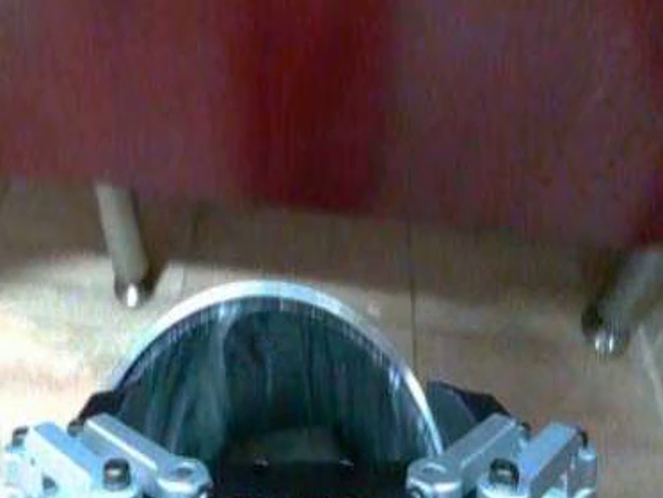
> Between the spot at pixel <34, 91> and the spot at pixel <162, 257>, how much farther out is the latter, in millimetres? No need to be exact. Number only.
269
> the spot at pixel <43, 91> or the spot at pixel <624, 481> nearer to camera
spot at pixel <43, 91>
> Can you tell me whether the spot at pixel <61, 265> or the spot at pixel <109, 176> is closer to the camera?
spot at pixel <109, 176>
